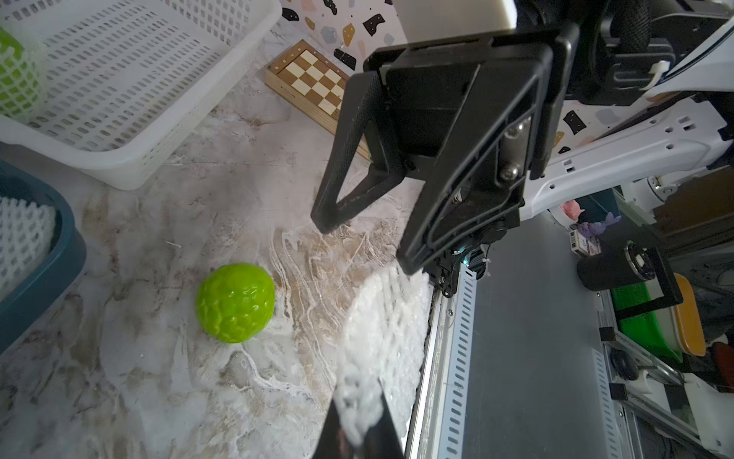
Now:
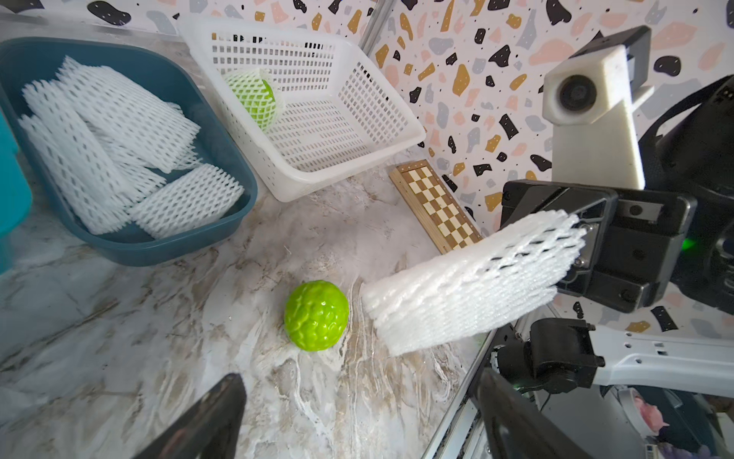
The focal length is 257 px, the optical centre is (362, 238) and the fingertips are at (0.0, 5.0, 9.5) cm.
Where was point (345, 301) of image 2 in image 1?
[265, 269]
